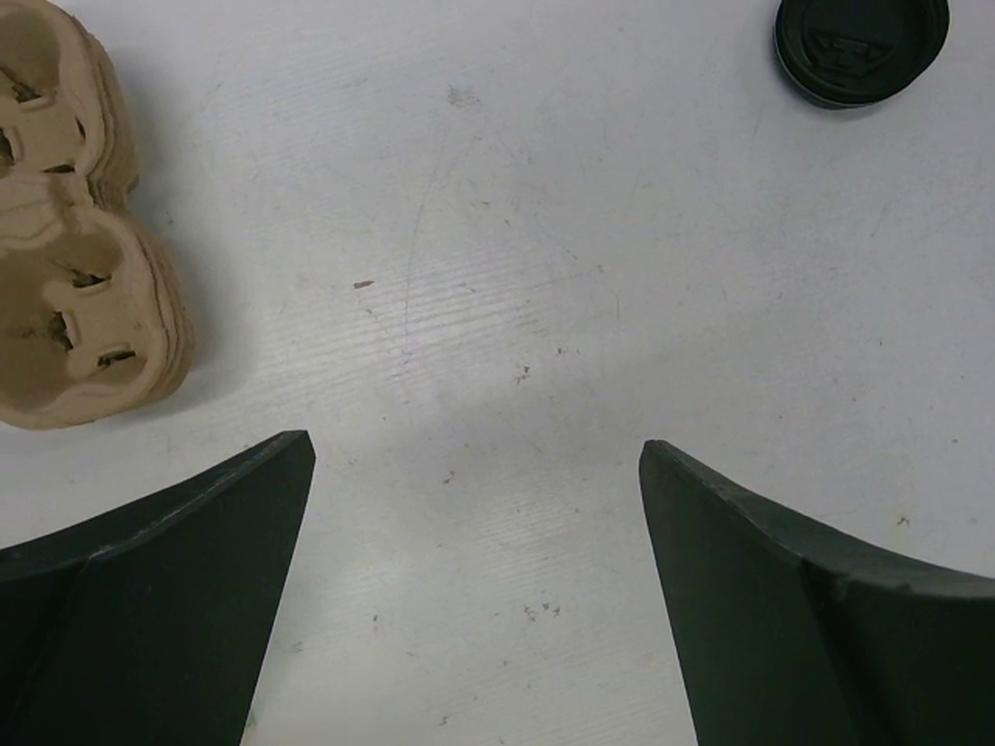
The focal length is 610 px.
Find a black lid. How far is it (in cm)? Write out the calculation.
Pixel: (851, 53)
Edges: (778, 53), (938, 53)
Apparent size = 938 − 778 = 160 px
Actual size ≈ 9.0 cm
Distance from the camera = focal length × actual size / apparent size = 610 × 9.0 / 160 = 34.3 cm
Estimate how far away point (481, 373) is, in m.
0.378
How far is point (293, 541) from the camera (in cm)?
13.8
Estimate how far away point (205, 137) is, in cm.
36.9
